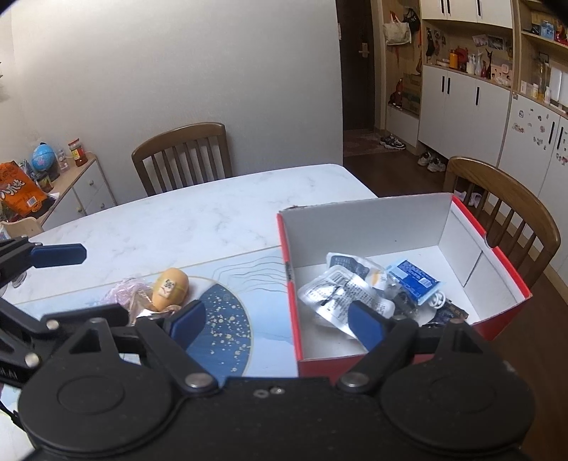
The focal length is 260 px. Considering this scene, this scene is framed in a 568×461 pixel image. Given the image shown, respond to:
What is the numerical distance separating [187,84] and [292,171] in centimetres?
76.2

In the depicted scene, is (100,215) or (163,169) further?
(163,169)

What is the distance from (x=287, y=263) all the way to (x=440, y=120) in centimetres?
235.9

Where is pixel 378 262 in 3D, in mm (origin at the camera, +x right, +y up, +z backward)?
(160, -32, -402)

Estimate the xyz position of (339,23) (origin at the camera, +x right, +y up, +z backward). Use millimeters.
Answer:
(648, 2338, -2044)

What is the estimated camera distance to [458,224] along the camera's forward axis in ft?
1.107

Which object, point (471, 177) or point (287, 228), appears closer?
point (287, 228)

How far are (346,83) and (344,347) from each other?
3.006 metres

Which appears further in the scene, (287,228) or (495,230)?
(495,230)

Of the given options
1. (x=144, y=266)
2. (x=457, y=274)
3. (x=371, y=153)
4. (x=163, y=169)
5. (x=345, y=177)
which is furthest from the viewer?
(x=371, y=153)

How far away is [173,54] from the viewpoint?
875 mm

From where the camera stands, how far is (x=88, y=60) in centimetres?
74.8

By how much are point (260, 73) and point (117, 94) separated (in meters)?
0.677

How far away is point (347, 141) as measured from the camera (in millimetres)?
2695

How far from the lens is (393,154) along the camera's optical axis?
2.451 metres

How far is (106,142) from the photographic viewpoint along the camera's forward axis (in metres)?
1.042

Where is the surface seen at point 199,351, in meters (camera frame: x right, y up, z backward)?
(-0.106, -0.145, -0.321)

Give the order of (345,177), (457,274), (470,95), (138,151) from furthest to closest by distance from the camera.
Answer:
(470,95), (138,151), (345,177), (457,274)

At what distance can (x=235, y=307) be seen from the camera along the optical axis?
372 millimetres

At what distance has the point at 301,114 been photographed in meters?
1.196

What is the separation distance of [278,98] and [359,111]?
2.089 metres

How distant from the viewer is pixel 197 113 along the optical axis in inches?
42.88

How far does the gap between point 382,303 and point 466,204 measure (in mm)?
656
